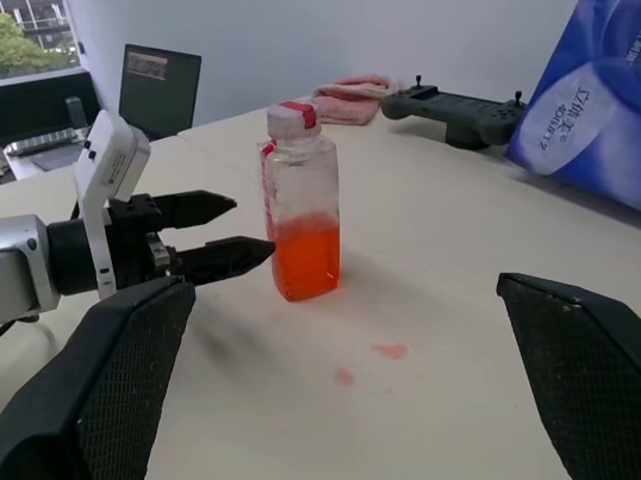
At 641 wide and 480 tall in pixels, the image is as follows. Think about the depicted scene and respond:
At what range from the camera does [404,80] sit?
2.646 ft

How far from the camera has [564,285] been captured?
0.292ft

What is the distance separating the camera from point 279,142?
34.7 centimetres

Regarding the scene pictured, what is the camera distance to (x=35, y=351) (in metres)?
0.36

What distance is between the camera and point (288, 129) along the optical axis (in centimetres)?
34.1

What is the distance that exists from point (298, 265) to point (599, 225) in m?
0.32

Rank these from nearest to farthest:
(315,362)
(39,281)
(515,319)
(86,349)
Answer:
(86,349) < (515,319) < (39,281) < (315,362)

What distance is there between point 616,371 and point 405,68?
2.605 ft

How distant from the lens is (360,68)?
864 mm

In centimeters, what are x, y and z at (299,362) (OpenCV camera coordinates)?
(-1.5, 9.0, 34.1)

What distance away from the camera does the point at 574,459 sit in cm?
7.7

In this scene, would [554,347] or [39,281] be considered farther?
[39,281]

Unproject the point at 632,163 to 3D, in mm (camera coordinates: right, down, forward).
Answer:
(298, -73, 462)

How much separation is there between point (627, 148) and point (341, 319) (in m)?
0.33

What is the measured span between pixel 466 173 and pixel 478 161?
0.132ft

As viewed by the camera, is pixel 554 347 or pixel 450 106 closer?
pixel 554 347

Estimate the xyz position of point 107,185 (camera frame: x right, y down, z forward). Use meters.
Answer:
(-0.117, -0.030, 0.253)

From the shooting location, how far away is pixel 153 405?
79 millimetres

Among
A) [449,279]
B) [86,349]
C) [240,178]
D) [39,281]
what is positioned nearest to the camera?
[86,349]

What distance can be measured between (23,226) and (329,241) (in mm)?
220

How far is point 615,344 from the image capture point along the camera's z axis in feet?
0.23

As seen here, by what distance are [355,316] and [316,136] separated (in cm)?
14.6
